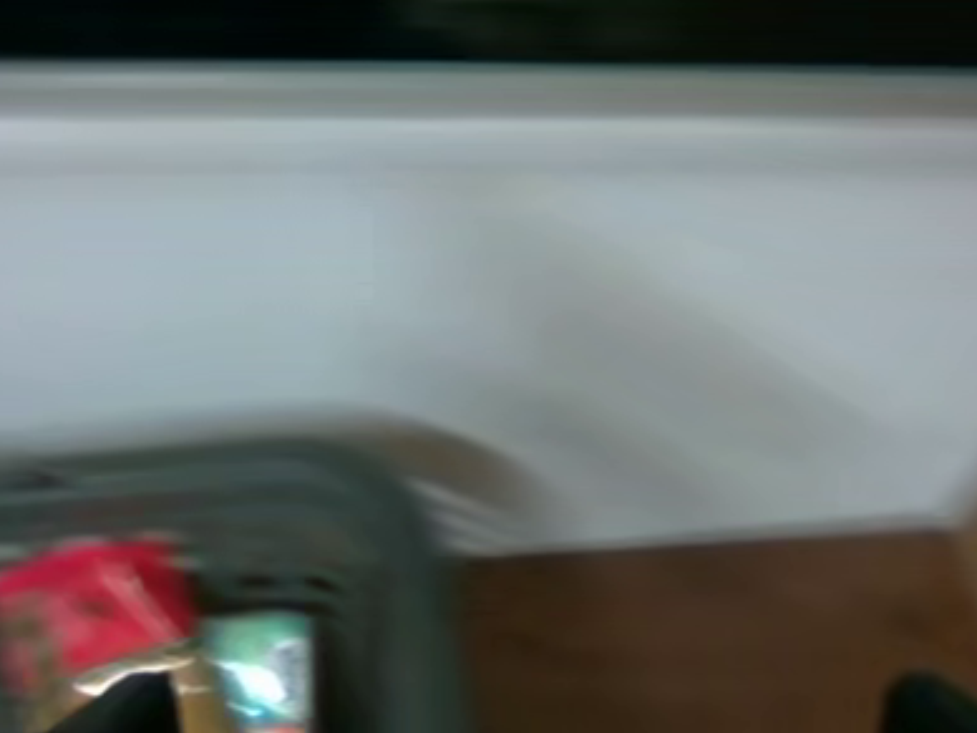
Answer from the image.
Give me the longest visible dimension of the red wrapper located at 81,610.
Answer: ~8.8 cm
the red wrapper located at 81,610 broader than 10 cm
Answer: no
